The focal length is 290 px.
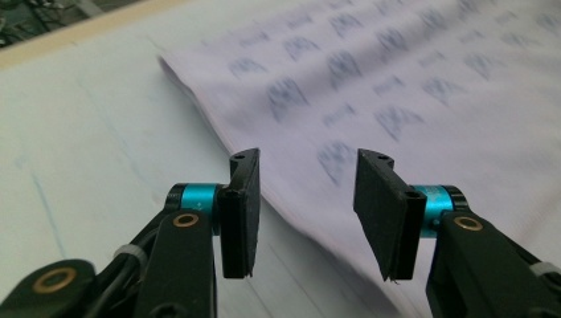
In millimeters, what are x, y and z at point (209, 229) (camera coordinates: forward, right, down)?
(67, -17, 16)

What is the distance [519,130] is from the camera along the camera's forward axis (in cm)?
20.0

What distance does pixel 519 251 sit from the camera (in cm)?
6.5

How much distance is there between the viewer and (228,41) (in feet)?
0.853

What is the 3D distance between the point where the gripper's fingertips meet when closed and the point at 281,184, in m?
0.065

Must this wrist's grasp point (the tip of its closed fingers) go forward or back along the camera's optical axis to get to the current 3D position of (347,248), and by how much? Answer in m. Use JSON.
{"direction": "forward", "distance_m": 0.042}

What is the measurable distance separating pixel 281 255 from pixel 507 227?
12.9cm

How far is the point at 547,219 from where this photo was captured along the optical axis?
0.535ft

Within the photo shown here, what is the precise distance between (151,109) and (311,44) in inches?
5.79

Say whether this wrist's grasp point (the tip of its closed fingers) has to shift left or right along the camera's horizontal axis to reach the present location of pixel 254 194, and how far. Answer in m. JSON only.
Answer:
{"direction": "left", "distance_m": 0.018}

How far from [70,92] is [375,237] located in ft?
0.827

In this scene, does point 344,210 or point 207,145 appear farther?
point 207,145

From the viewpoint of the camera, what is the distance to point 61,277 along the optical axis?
0.054m

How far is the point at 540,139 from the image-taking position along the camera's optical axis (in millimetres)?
195

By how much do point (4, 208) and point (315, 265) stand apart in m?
0.186

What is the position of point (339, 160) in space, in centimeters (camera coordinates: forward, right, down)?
(18.7, 3.8, 0.1)

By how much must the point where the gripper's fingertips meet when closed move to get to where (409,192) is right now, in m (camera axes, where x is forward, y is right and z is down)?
(-0.038, 0.024, 0.001)

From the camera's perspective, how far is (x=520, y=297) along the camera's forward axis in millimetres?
50

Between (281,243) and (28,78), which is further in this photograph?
(28,78)

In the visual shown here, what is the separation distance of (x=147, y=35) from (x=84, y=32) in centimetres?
6.4

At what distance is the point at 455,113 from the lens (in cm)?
20.9

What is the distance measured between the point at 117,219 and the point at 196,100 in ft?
0.323

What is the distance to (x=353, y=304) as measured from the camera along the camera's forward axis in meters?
0.140

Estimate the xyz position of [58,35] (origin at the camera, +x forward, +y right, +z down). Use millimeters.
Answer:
(273, -213, -119)

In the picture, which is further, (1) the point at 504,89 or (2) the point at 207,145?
(1) the point at 504,89

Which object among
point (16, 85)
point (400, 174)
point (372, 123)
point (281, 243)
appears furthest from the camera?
point (16, 85)

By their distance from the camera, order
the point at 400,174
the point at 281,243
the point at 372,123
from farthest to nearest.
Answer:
the point at 372,123 > the point at 400,174 > the point at 281,243
